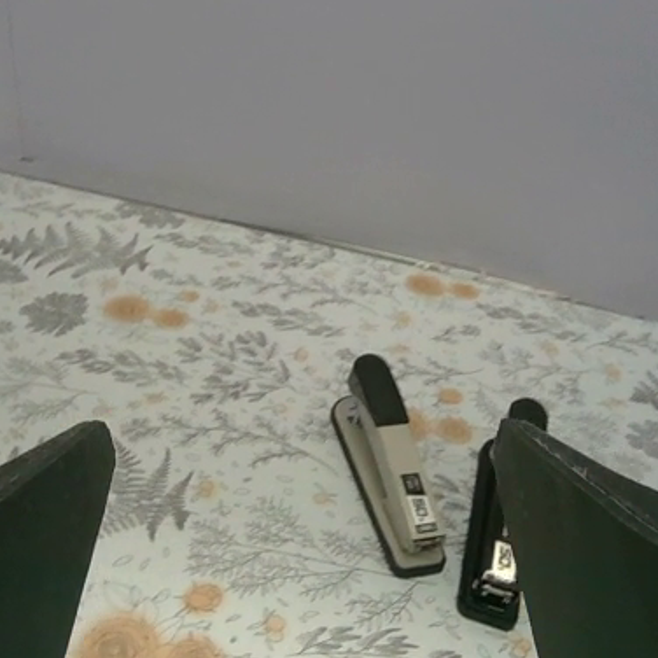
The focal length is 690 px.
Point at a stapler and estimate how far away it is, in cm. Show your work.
Location: (368, 419)
Edge pixels: (352, 370), (429, 573)
Apparent size = √((429 − 352)² + (573 − 370)²) = 217 px
Real size ≈ 14.7 cm
Depth = focal length × real size / apparent size = 690 × 14.7 / 217 = 46.7 cm
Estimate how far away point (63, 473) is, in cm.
11.9
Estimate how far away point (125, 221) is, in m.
0.725
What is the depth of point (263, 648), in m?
0.385
